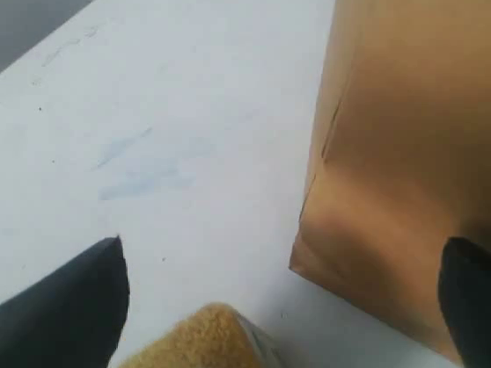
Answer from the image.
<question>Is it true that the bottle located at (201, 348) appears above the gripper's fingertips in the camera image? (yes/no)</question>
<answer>No.</answer>
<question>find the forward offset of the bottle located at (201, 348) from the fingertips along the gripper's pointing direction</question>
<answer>Around 24 millimetres forward.</answer>
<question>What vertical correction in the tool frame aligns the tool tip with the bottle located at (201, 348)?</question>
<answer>Move 52 millimetres down.</answer>
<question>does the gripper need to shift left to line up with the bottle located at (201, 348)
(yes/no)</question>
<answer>yes</answer>
